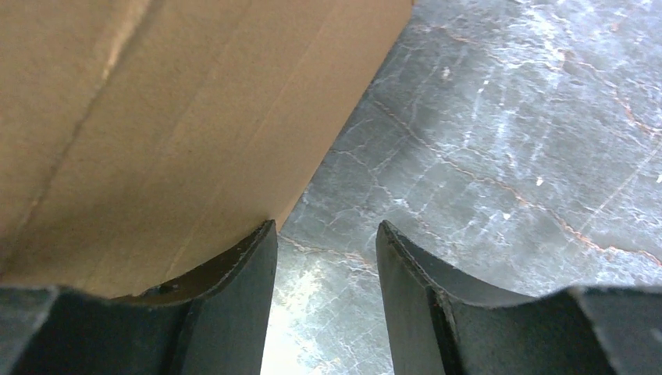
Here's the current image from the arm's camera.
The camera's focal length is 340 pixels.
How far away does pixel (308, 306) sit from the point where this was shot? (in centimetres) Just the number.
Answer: 19.0
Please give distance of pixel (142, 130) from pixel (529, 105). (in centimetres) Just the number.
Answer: 17.3
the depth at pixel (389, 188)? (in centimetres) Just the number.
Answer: 17.9
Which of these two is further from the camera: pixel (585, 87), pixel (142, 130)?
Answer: pixel (585, 87)
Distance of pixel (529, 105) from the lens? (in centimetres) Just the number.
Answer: 16.8
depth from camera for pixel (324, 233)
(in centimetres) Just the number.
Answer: 18.5
